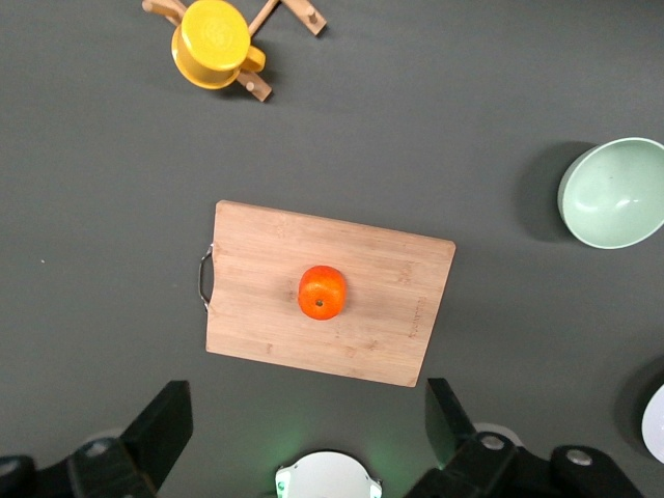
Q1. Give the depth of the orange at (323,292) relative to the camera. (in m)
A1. ~0.510 m

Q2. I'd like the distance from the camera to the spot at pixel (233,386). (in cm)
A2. ~64.9 cm

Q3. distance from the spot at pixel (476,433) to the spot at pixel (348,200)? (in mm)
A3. ~449 mm

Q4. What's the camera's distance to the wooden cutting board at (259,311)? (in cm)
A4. ~59.2 cm

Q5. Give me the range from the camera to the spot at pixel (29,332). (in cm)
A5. ~63.1 cm

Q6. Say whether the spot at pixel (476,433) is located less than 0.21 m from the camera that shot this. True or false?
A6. true

